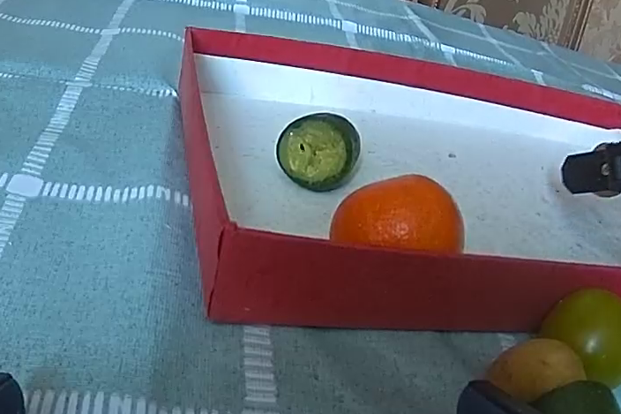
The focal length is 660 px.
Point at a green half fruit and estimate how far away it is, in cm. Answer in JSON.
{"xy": [317, 153], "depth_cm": 26.4}
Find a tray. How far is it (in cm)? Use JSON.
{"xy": [435, 285], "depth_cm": 19.5}
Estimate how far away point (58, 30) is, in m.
0.405
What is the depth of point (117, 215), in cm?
23.7
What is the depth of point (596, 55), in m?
1.135
